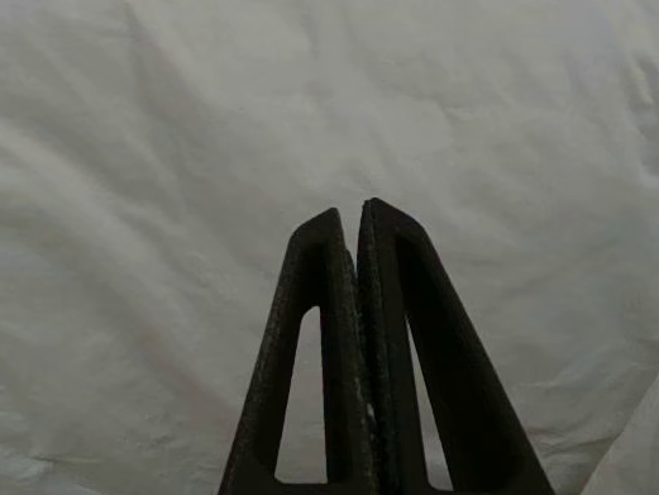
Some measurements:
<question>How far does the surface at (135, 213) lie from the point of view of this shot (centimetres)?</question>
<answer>51.4cm.</answer>
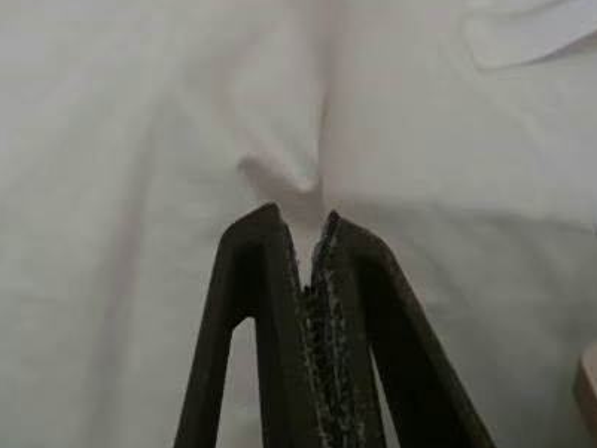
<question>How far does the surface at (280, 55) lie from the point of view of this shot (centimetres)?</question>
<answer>41.3cm.</answer>
